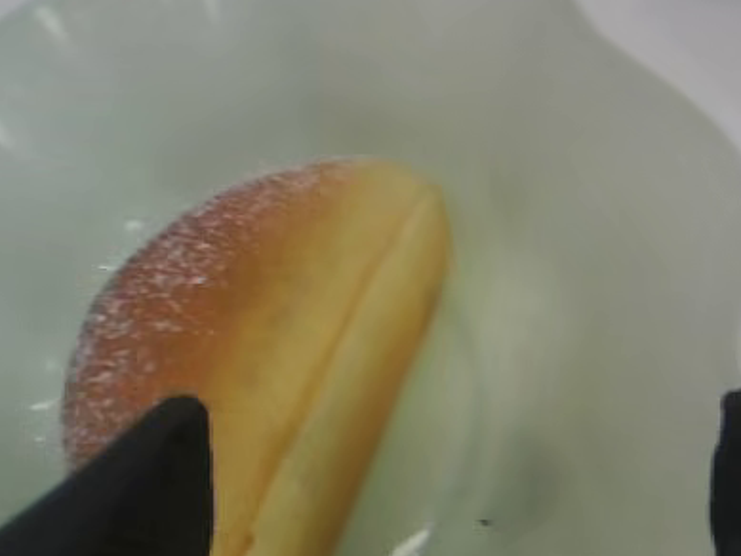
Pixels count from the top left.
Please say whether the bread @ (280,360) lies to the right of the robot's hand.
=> No.
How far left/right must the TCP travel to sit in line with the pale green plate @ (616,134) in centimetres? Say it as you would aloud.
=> Right: four centimetres.
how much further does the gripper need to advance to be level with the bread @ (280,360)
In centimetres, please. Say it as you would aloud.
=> Seven centimetres.
